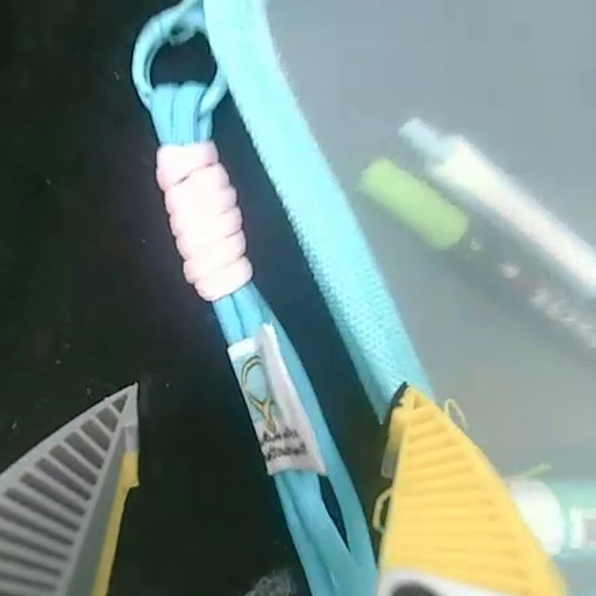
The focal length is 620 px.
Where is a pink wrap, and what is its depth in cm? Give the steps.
Pixel: (202, 219)
Endpoints: (186, 146), (226, 295)
Size in the image = sqrt((226 - 186)**2 + (295 - 146)**2) = 154 px
Physical size ~ 3.3 cm
Distance = focal length * physical size / size in the image = 620 * 3.3 / 154 = 13.3 cm
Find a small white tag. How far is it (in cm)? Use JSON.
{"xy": [278, 403], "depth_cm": 13.3}
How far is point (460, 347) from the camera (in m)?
0.161
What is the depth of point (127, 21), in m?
0.142
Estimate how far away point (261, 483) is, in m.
0.156
